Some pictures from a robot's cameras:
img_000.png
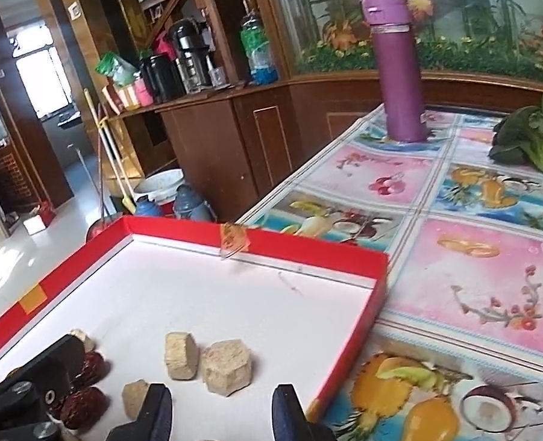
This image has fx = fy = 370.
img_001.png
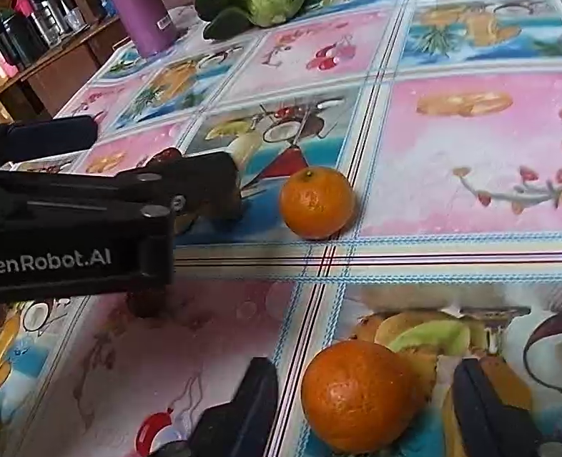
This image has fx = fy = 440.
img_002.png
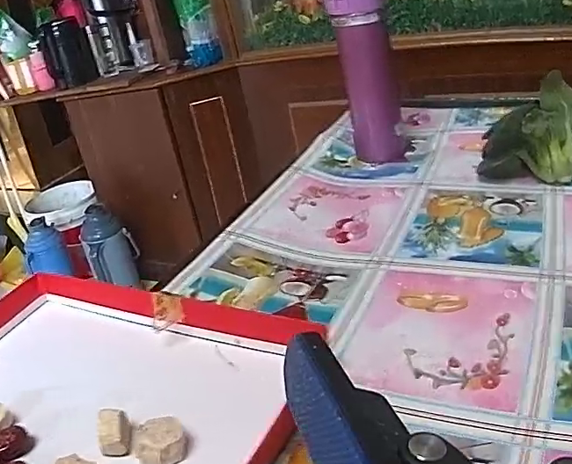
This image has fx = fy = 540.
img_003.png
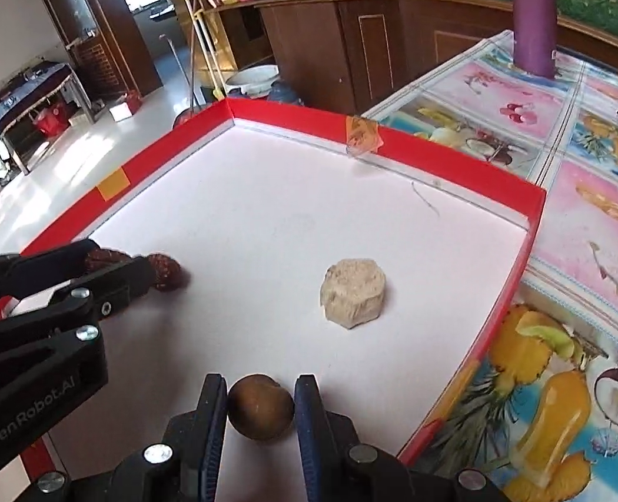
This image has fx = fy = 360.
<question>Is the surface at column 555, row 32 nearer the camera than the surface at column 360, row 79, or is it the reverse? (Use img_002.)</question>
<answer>Between the surface at column 360, row 79 and the surface at column 555, row 32, the nearer to the camera turns out to be the surface at column 360, row 79.</answer>
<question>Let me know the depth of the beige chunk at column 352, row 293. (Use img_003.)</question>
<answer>The estimated depth of the beige chunk at column 352, row 293 from the camera is 14.3 centimeters.</answer>
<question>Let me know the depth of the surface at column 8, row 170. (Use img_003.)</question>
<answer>The surface at column 8, row 170 appears at a camera distance of 252.0 centimeters.</answer>
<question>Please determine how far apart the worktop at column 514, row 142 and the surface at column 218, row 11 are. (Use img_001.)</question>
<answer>The estimated distance from the surface at column 218, row 11 to the worktop at column 514, row 142 is 36.1 centimeters.</answer>
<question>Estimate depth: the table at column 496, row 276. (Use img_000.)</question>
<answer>The estimated depth of the table at column 496, row 276 from the camera is 23.9 centimeters.</answer>
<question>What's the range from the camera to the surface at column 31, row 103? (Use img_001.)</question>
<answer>The camera depth at the surface at column 31, row 103 is 194.4 centimeters.</answer>
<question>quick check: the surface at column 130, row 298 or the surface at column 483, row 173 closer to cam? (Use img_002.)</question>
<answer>Of the surface at column 483, row 173 and the surface at column 130, row 298, the one nearer the lens is the surface at column 130, row 298.</answer>
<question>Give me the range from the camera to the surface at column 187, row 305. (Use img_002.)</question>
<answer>The surface at column 187, row 305 lies at roughly 36.4 centimeters from the camera.</answer>
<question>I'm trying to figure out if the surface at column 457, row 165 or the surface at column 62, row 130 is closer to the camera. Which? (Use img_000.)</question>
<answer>The surface at column 457, row 165 and the surface at column 62, row 130 differ in depth, and the closer of them is the surface at column 457, row 165.</answer>
